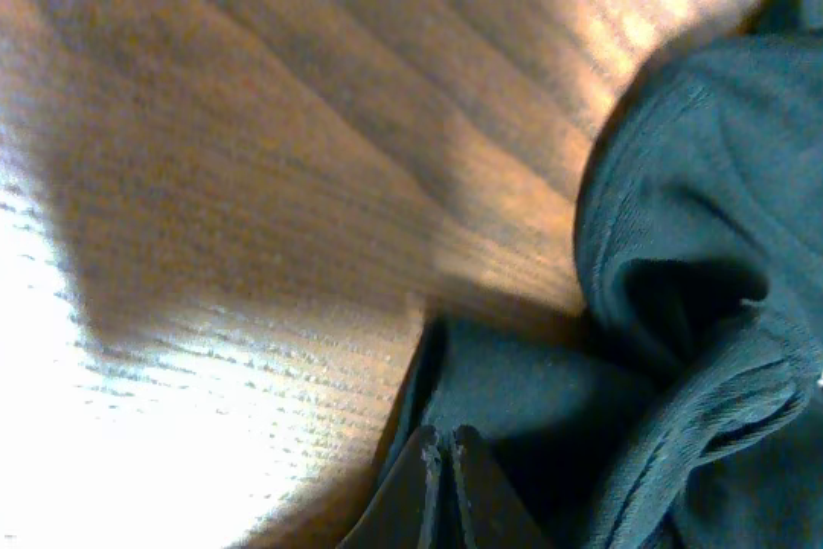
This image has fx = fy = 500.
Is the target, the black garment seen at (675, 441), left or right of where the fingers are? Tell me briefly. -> I'd say right.
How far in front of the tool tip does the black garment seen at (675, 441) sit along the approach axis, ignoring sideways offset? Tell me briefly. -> 0.7 inches forward.
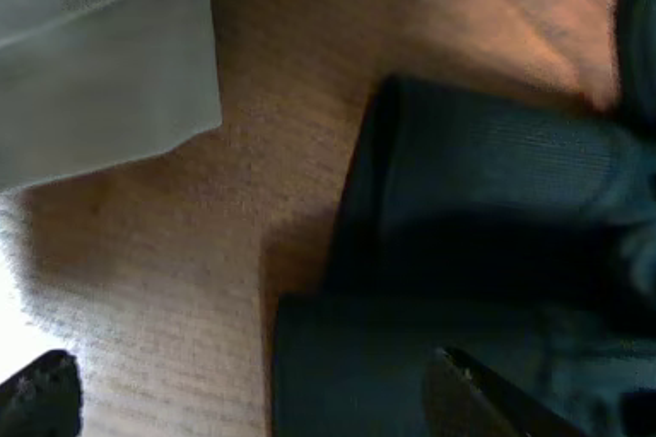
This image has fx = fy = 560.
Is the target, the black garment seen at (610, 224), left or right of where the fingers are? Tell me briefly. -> I'd say right.
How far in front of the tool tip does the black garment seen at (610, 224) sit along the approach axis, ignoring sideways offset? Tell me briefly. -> 2.2 inches forward.
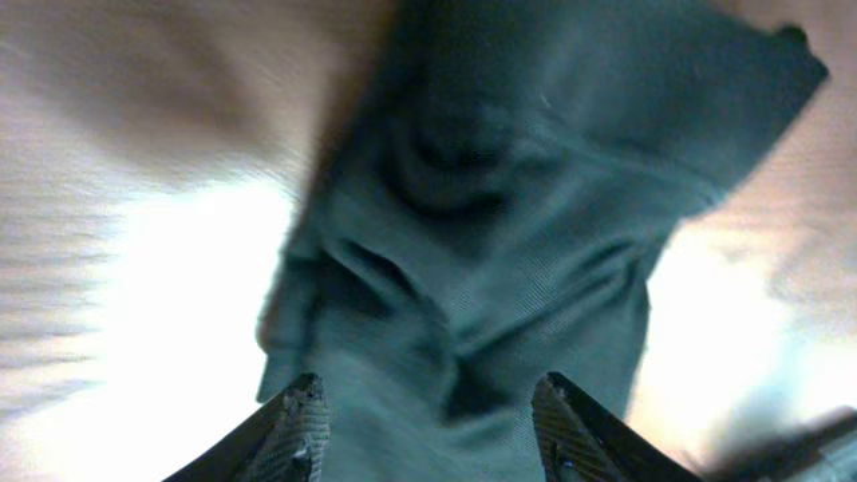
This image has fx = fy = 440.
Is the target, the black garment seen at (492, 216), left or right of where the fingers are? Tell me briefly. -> I'd say right.
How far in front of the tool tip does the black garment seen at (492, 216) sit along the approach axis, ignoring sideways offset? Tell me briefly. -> 2.4 inches forward.
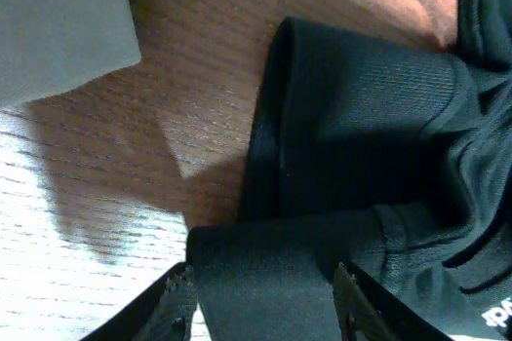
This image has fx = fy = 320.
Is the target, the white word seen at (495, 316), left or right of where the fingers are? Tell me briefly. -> I'd say right.
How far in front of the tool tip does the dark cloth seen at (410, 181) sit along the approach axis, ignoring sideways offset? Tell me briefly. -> 1.6 inches forward.
